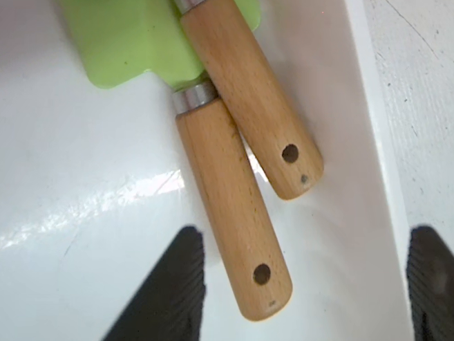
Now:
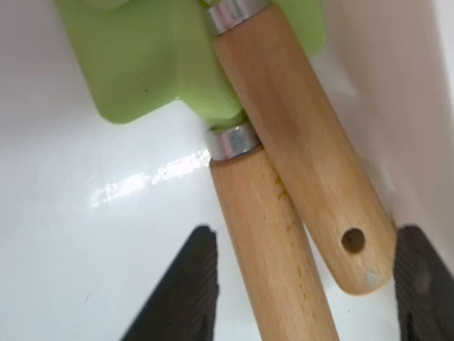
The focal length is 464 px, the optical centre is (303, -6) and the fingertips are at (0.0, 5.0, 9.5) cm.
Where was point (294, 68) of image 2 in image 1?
[242, 32]
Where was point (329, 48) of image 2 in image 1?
[265, 28]
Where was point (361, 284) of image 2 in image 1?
[297, 186]
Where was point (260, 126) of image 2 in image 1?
[218, 77]
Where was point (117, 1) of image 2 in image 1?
out of view
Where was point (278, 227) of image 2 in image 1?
[232, 157]
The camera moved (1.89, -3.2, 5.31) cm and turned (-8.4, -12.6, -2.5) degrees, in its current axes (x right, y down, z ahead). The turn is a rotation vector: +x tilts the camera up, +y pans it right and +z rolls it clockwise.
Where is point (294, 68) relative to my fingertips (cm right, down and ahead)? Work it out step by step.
Same point in image 1: (242, 32)
Lens distortion: small
Without the rotation = (242, 32) rotated by (8.4, 12.6, 2.5) degrees = (345, -37)
Parallax in y = -37 - 68 = -105 px
Pixels from centre = -37 - (-6) = -31 px
Depth = (focal length × move down - pixels from centre × move ahead) / parallax = (464 × (-3.2) - (-31) × 5.31) / (-105) = (-1484.8 - (-164.61)) / (-105) = -1320.19 / (-105) = 12.6 cm
Right of the camera = (x - centre x) × depth / focal length = (294 - 303) × 12.6 / 464 = -0.2 cm
Down from the camera = (y - centre y) × depth / focal length = (68 - (-6)) × 12.6 / 464 = 2.0 cm
Offset = (right, down, depth) - fingertips = (-0.2, 2.0, 12.6) - (0.0, 5.0, 9.5) = (-0.2, -3.0, 3.1) cm
Is that point where the fingertips would close? no
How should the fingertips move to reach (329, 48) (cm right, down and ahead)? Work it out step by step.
Same point in image 1: (265, 28)
Lens distortion: small
Without the rotation = (265, 28) rotated by (8.4, 12.6, 2.5) degrees = (368, -40)
Parallax in y = -40 - 48 = -88 px
Pixels from centre = -40 - (-6) = -34 px
Depth = (focal length × move down - pixels from centre × move ahead) / parallax = (464 × (-3.2) - (-34) × 5.31) / (-88) = (-1484.8 - (-180.54)) / (-88) = -1304.26 / (-88) = 14.8 cm
Right of the camera = (x - centre x) × depth / focal length = (329 - 303) × 14.8 / 464 = 0.8 cm
Down from the camera = (y - centre y) × depth / focal length = (48 - (-6)) × 14.8 / 464 = 1.7 cm
Offset = (right, down, depth) - fingertips = (0.8, 1.7, 14.8) - (0.0, 5.0, 9.5) = (0.8, -3.3, 5.3) cm
Is that point where the fingertips would close? no
